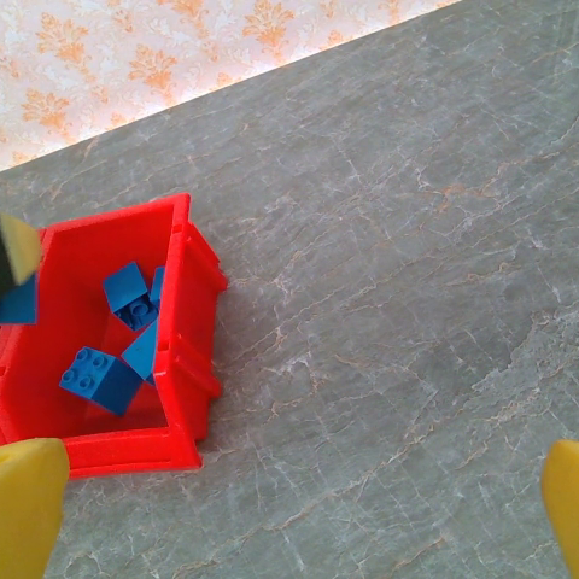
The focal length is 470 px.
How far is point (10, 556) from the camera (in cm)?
7.6
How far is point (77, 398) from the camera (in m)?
0.349
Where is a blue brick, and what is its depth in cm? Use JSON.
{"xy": [98, 376], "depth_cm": 31.9}
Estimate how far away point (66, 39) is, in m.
0.507
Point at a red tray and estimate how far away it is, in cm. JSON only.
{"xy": [6, 368], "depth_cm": 29.3}
